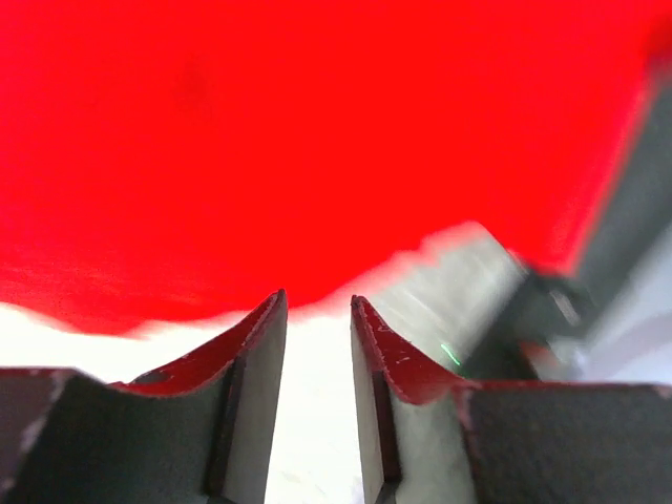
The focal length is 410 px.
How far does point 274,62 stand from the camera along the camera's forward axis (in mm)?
174

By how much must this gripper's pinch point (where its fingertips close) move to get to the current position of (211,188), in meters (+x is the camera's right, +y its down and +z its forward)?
(-0.052, -0.049, 0.044)

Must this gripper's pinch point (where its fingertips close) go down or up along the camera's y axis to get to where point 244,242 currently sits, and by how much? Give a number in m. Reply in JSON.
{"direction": "up", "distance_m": 0.024}

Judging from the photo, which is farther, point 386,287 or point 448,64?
point 386,287

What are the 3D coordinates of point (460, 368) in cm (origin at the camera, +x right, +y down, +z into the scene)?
(9.9, 8.9, 32.1)

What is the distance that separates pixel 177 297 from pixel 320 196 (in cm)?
9.3

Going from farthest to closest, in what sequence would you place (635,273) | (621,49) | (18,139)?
1. (635,273)
2. (621,49)
3. (18,139)

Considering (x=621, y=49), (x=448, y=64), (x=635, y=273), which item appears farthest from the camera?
(x=635, y=273)

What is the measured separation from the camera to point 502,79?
212mm

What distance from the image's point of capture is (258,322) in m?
0.111

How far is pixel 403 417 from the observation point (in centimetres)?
4.4

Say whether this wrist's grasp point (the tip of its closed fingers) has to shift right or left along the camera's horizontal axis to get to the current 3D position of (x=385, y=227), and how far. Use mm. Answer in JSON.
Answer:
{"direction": "right", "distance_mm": 36}

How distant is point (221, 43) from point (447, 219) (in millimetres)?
156

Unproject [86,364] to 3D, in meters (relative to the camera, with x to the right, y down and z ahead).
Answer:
(-0.135, 0.060, 0.222)

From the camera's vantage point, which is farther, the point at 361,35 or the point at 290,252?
the point at 290,252

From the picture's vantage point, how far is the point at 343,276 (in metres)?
0.246

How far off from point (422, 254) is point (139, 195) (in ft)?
0.534

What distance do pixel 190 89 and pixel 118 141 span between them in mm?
37

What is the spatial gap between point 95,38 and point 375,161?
0.429 feet

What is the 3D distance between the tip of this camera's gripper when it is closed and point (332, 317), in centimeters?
11.4

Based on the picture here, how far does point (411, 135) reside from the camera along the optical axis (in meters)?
0.212

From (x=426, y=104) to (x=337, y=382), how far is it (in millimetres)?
194

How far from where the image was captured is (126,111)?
0.166 metres

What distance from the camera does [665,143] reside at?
0.268 metres

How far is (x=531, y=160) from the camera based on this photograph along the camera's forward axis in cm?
24.5

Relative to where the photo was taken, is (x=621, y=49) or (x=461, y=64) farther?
(x=621, y=49)

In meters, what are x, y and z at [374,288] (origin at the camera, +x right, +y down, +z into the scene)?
(0.025, 0.021, 0.259)
